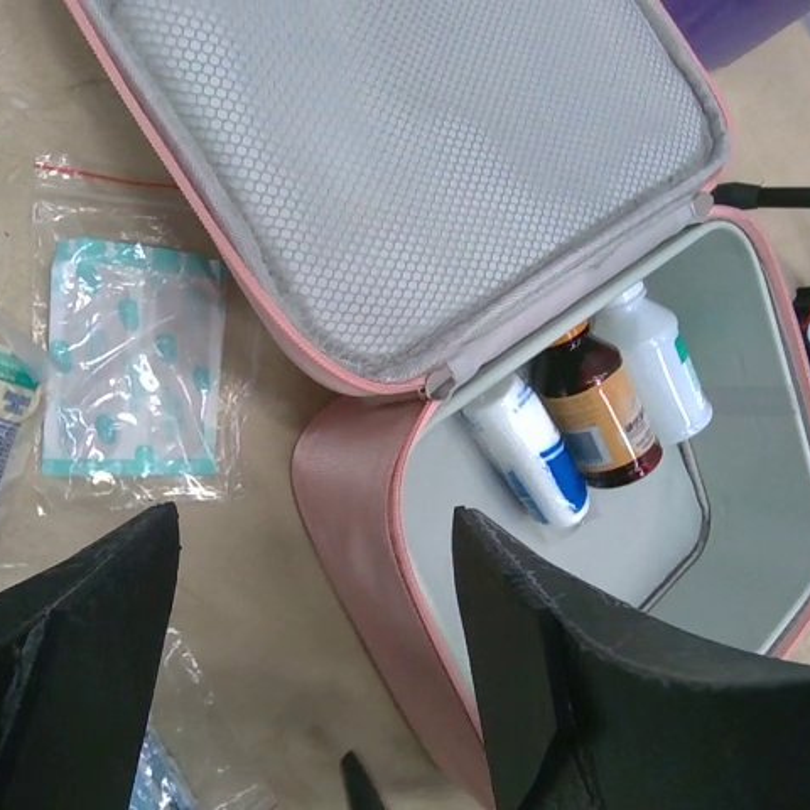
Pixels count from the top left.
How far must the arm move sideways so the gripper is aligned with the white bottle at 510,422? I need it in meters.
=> right 0.083 meters
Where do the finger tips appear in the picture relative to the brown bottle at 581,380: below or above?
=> below
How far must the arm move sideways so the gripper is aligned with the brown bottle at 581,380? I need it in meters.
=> right 0.120 meters
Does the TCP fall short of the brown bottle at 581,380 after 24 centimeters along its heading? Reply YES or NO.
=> NO
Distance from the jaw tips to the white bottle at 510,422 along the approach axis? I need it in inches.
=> 4.6 inches
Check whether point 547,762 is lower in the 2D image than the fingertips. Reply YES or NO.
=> YES
